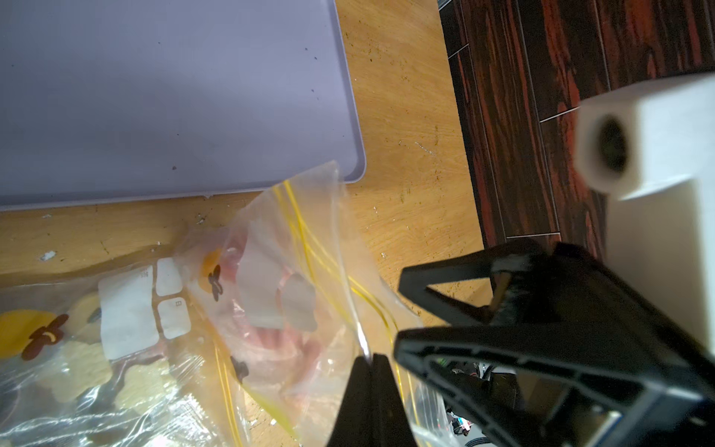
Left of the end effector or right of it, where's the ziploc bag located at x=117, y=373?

Easy: left.

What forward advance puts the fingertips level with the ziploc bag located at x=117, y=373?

Roughly 4.1 cm ahead of the tips.

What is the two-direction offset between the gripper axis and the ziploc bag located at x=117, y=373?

The gripper should go 15.9 cm to the left and 6.3 cm down.

